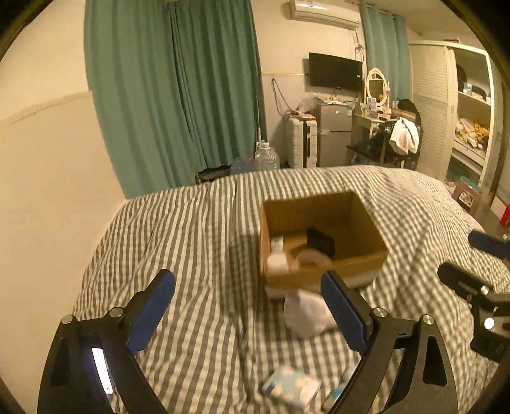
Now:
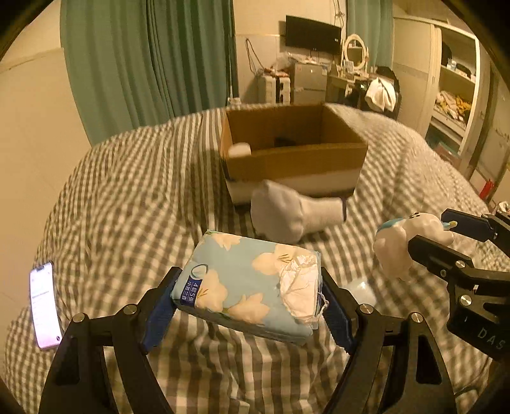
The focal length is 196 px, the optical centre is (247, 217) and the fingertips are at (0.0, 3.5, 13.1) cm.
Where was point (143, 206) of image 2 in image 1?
[190, 297]
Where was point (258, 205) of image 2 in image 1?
[290, 310]
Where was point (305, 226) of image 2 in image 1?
[325, 326]
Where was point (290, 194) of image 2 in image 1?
[317, 302]
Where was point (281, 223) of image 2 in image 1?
[307, 325]
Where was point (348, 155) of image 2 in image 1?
[371, 263]
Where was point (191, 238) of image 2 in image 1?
[233, 328]
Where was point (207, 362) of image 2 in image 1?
out of view
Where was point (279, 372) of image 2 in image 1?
out of view
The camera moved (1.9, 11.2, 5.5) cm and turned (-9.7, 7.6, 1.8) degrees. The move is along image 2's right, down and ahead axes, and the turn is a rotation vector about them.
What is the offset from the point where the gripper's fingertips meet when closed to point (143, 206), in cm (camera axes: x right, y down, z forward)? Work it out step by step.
In image 1: (190, 297)
Lens distortion: too large to triangulate
Depth by eye ≈ 27.1 cm
Right of the camera ≈ -16.0 cm
Down from the camera ≈ -1.7 cm
Offset = (right, down, depth) - fingertips = (-16.0, -1.7, 27.1) - (0.0, 3.5, 13.1) = (-16.0, -5.2, 14.0) cm
Between the fingers? no
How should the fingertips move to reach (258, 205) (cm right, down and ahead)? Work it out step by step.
In image 1: (290, 310)
Lens distortion: too large to triangulate
Depth by eye ≈ 25.9 cm
Right of the camera = (x - centre x) × depth / focal length = (258 - 247) × 25.9 / 196 = 1.5 cm
Down from the camera = (y - centre y) × depth / focal length = (205 - 217) × 25.9 / 196 = -1.6 cm
Offset = (right, down, depth) - fingertips = (1.5, -1.6, 25.9) - (0.0, 3.5, 13.1) = (1.5, -5.1, 12.8) cm
Between the fingers? no
